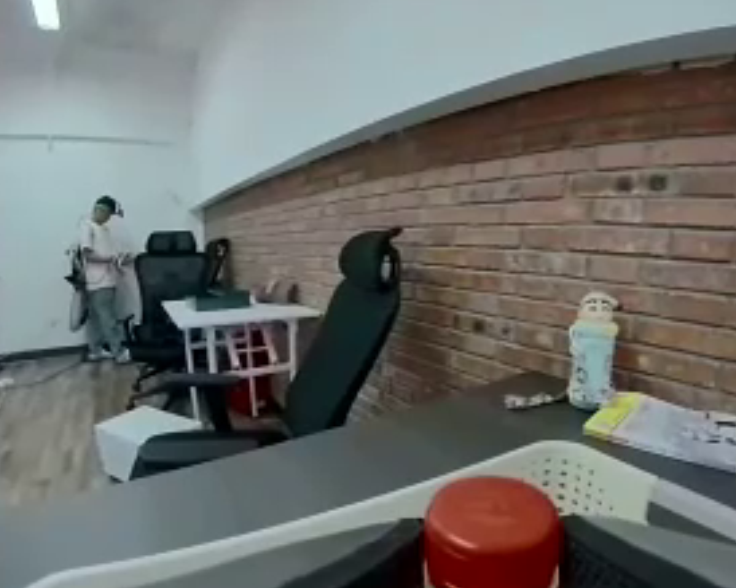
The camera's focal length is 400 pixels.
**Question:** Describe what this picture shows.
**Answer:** An office-like room with a brick wall, black office chairs, a dark desk holding a light-coloured basket and a pale blue bottle, and a person standing in the background.

**Question:** Need the closer of the surface at x=264, y=71 and the surface at x=181, y=138 to the camera.
**Answer:** the surface at x=264, y=71

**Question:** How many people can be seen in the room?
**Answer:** There is one person in the room.

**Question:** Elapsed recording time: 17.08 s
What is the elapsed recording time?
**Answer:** 17.08 seconds

**Question:** Does the red cap at x=495, y=549 or the surface at x=705, y=264 sit farther from the camera?
**Answer:** the surface at x=705, y=264

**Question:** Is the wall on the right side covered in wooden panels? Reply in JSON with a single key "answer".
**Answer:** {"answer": "no"}

